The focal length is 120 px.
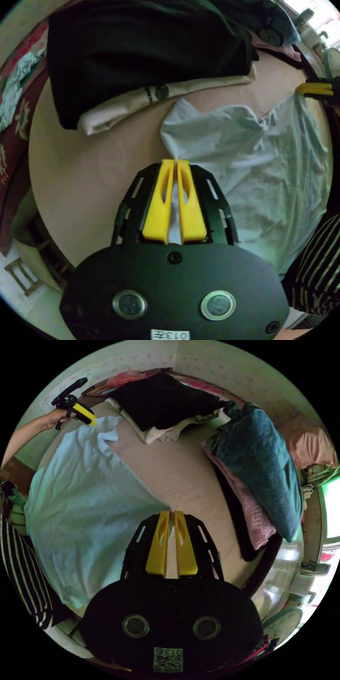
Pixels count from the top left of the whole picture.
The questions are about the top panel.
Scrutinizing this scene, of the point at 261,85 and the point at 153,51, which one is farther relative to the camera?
the point at 261,85

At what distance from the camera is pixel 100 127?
13.0cm

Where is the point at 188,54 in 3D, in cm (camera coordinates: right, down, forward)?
(2.1, -14.2, 11.1)

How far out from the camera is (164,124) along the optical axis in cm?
17.0

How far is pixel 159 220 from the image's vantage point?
2.78 inches

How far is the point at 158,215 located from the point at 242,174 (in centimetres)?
17.5

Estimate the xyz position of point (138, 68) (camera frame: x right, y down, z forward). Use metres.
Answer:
(-0.036, -0.109, 0.103)

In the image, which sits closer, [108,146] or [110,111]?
[110,111]

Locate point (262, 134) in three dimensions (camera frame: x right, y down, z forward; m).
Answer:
(0.174, -0.066, 0.187)

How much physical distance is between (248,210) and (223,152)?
11.3 cm

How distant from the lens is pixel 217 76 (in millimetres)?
156

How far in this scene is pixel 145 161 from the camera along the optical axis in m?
0.175

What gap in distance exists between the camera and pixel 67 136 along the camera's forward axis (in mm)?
166

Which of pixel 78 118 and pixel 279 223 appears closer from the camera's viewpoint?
pixel 78 118

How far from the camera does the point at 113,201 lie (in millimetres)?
174

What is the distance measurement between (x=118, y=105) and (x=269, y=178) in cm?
27.8

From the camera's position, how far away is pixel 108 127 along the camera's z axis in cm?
14.3

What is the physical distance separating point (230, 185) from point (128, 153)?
168 mm

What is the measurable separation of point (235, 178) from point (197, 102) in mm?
139

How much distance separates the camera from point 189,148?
18.4 centimetres

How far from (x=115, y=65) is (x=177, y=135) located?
124mm
